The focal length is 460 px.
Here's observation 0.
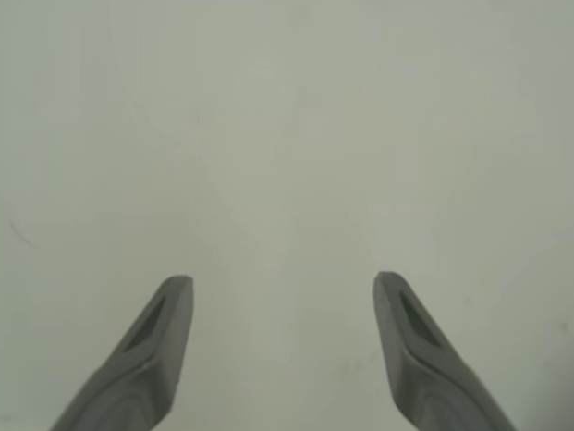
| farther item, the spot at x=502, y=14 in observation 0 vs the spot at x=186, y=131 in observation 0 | spot at x=186, y=131 in observation 0 |
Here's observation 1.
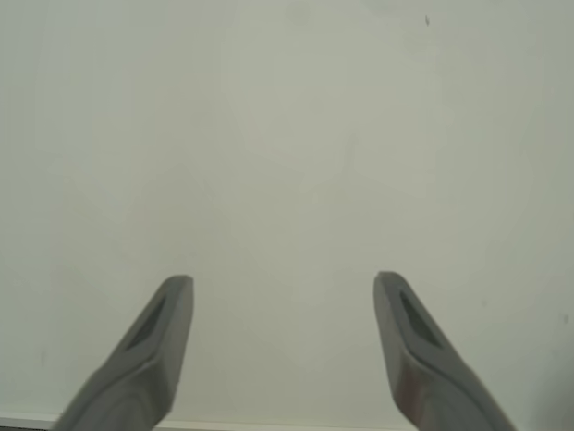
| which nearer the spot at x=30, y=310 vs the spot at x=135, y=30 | spot at x=135, y=30 |
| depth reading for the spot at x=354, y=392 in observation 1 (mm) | 564 |
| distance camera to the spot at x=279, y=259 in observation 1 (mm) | 532 |
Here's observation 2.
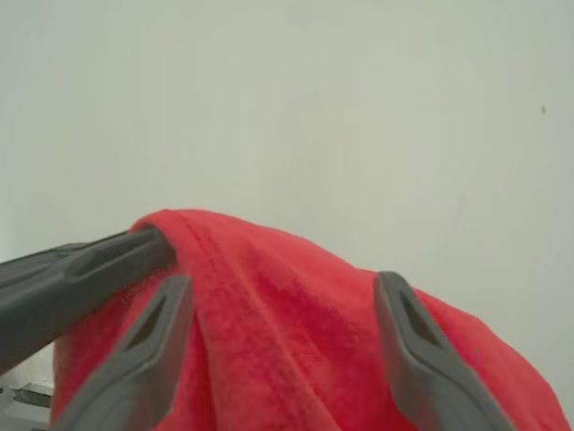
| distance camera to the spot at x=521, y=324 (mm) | 533 |
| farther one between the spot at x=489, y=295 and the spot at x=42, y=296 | spot at x=489, y=295 |
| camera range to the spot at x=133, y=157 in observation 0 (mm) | 414 |
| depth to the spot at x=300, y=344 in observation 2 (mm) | 136 |
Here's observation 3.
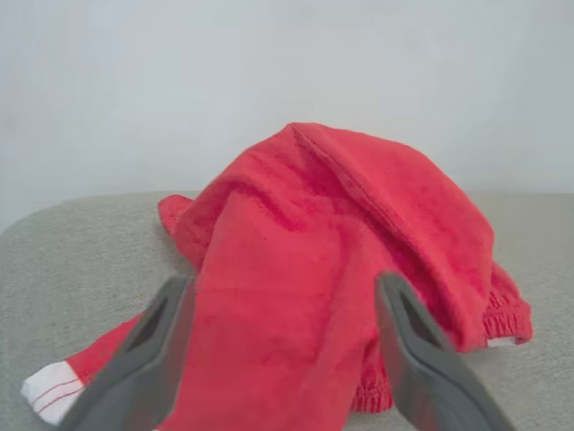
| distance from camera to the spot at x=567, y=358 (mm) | 244 |
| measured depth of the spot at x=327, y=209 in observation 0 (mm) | 390 |
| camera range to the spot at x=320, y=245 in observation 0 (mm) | 401 |
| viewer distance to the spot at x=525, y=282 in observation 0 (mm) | 371 |
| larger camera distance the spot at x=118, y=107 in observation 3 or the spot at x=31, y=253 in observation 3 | spot at x=118, y=107 in observation 3 |
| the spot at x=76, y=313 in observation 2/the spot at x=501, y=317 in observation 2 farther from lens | spot at x=501, y=317 in observation 2 |
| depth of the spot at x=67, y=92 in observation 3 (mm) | 404 |
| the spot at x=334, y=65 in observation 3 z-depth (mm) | 484 |
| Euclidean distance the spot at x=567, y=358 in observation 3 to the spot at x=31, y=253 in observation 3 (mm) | 303 |
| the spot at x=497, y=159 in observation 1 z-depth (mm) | 445 |
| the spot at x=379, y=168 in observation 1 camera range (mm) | 475 |
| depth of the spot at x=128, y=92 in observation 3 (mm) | 425 |
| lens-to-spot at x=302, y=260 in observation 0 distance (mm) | 408 |
